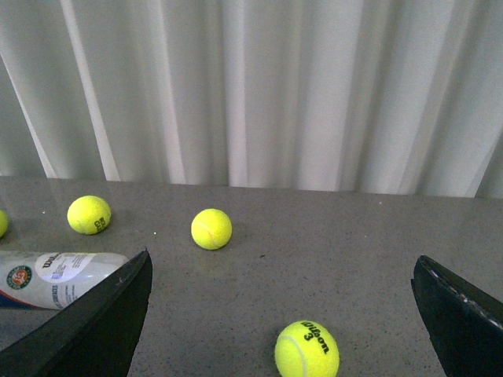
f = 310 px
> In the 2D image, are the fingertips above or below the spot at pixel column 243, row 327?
above
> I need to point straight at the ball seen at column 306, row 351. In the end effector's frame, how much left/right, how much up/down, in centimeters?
right 4.6 centimeters, down 22.0 centimeters
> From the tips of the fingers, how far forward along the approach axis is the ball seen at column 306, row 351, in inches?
4.4 inches
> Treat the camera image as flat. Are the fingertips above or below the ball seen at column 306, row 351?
above
